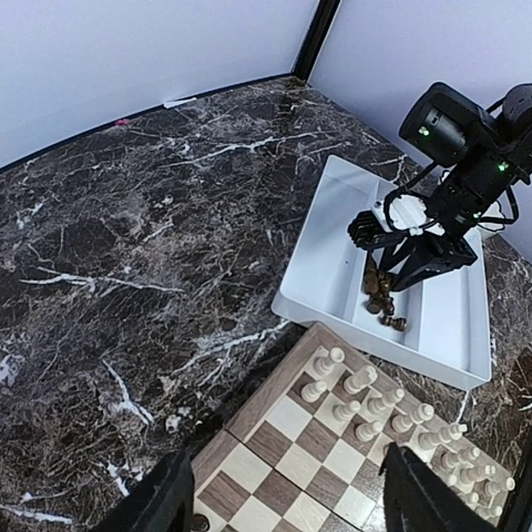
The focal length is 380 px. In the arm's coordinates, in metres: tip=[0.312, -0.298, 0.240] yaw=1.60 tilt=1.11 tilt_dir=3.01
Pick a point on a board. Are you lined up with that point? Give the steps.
Board: at (267, 443)
Where the gripper would land if it went straight down: (201, 502)
Error right in the picture: about 0.047 m
Error up in the picture: about 0.051 m
Picture right, in the arm's axes = (cos(yaw), sin(yaw)) = (cos(1.60), sin(1.60)) = (-0.029, 1.000)
Picture up, in the arm's axes = (-sin(yaw), cos(yaw)) = (-1.000, -0.029)
Move = error right * picture right + error up * picture up = 0.047 * (-0.029, 1.000) + 0.051 * (-1.000, -0.029) = (-0.052, 0.046) m
New position = tip + move = (0.312, -0.298) + (-0.052, 0.046) = (0.260, -0.252) m
Distance to move = sqrt((-0.052)^2 + 0.046^2) = 0.069 m
Lined up (within 0.02 m)? 0.069 >= 0.02, so no
